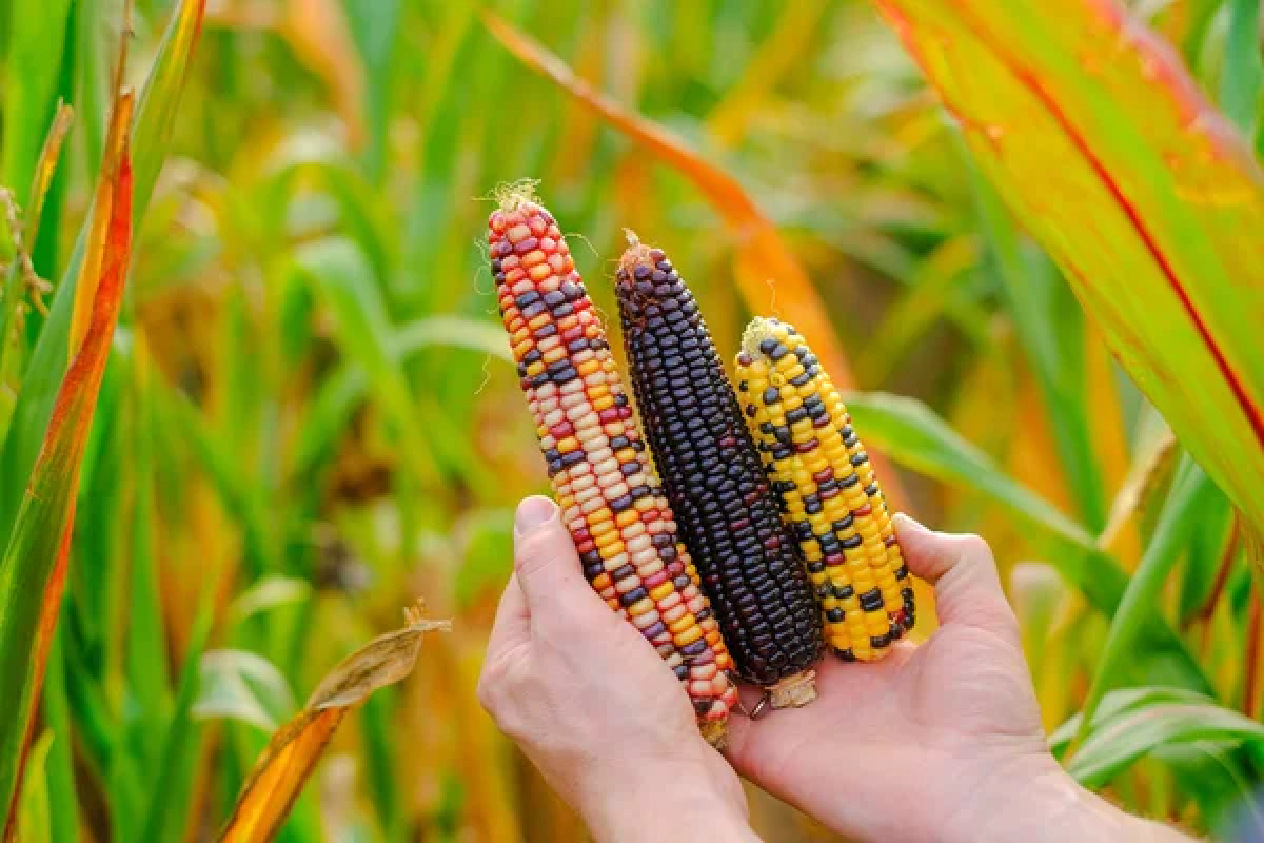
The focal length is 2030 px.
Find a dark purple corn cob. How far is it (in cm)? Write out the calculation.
Pixel: (717, 483)
Edge pixels: (633, 247), (797, 702)
Span in pixels = √((797 - 633)² + (702 - 247)²) = 484 px
Actual span ≈ 16.5 cm
Distance = focal length · actual span / span in pixels = 2030 · 16.5 / 484 = 69.2 cm
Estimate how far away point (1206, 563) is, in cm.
80.2
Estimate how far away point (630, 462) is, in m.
0.69
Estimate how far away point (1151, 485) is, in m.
0.83
